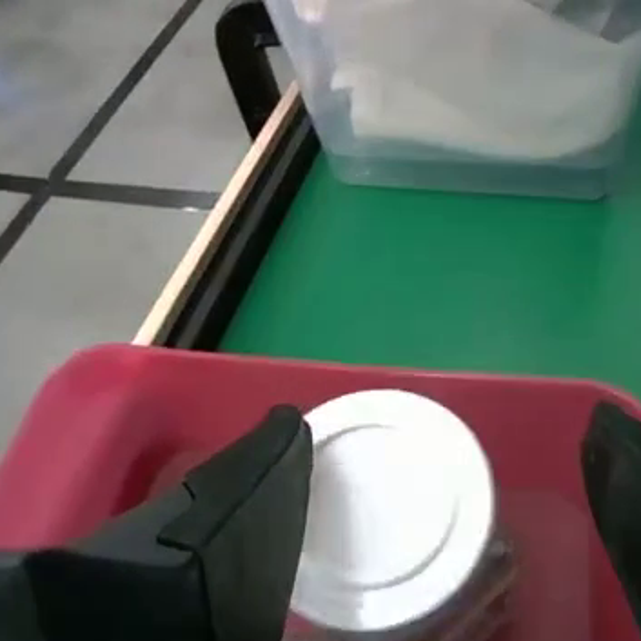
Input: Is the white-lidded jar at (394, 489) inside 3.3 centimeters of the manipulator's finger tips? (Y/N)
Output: Y
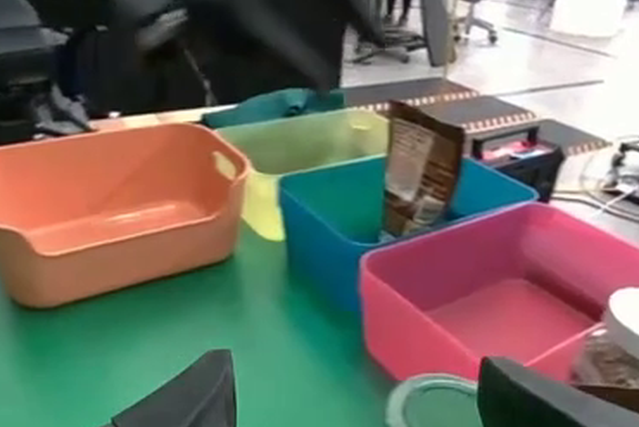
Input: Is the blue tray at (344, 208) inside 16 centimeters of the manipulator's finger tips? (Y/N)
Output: N
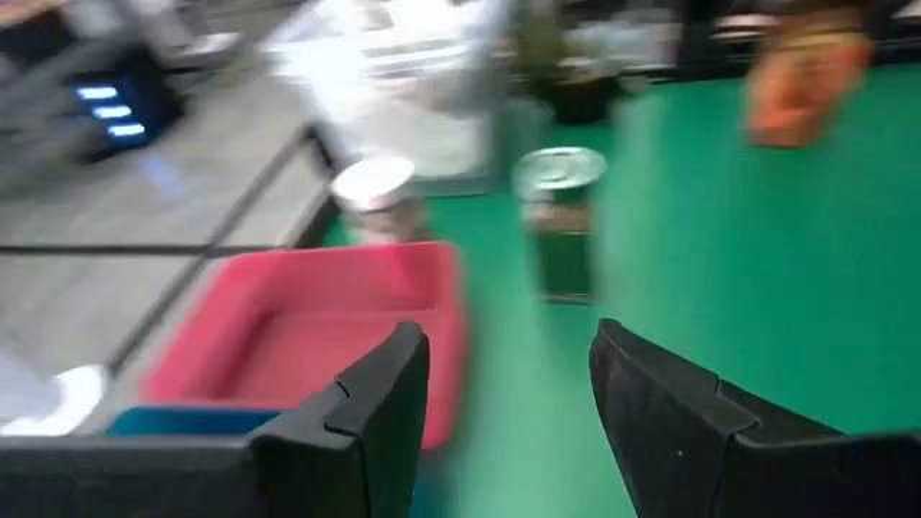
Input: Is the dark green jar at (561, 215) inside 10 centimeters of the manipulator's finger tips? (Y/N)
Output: N
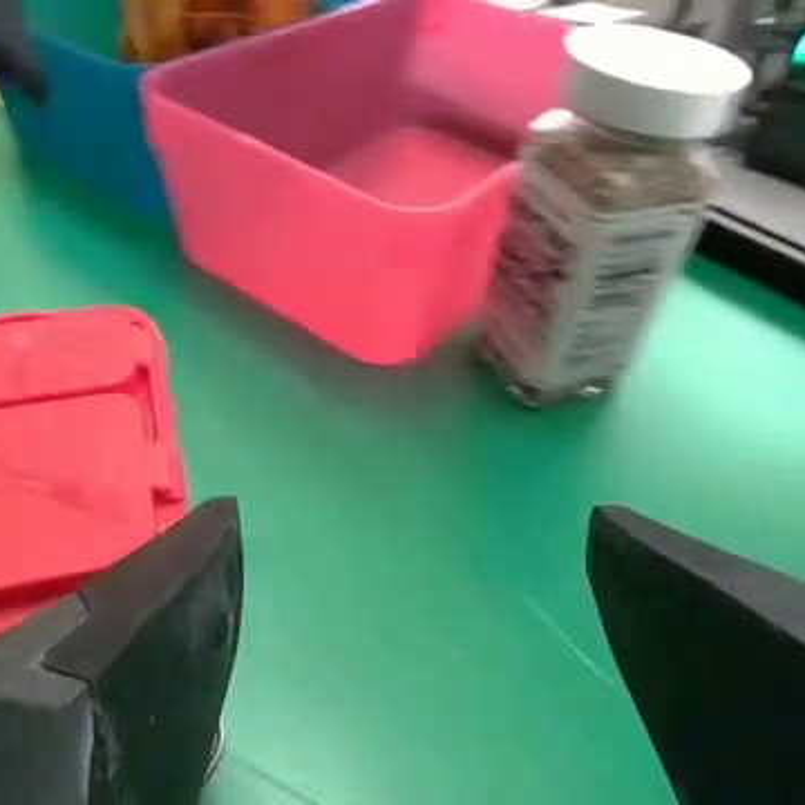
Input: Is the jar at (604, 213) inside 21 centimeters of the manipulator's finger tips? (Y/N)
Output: Y
